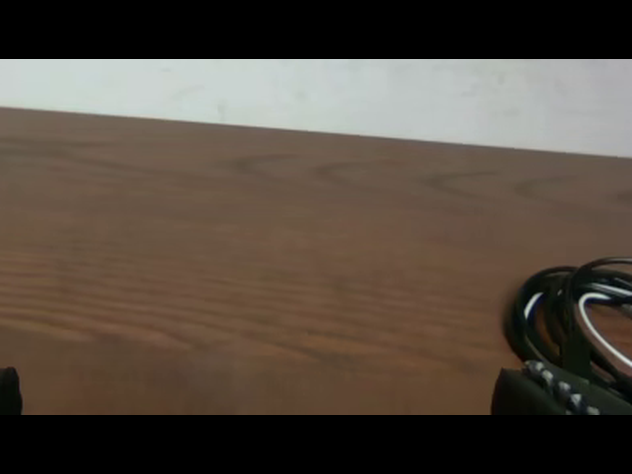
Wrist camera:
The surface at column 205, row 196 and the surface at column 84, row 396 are 23 centimeters apart.
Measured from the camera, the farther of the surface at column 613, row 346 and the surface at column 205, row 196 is the surface at column 205, row 196.
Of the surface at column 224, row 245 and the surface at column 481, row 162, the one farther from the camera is the surface at column 481, row 162.
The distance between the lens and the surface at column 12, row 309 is 32 centimeters.
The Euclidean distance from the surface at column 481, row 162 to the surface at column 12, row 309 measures 49 centimeters.
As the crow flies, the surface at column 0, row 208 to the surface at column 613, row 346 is 46 centimeters.
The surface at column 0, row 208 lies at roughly 41 centimeters from the camera.
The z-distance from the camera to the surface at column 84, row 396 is 28 centimeters.
